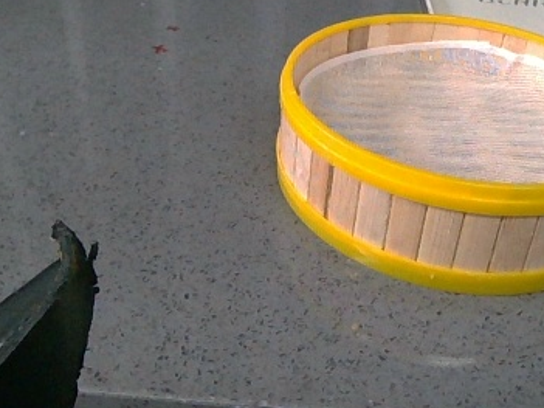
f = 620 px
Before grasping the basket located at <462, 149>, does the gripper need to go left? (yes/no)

No

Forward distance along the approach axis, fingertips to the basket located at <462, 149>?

Approximately 24.7 cm

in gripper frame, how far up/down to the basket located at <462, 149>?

Down by 12.3 cm

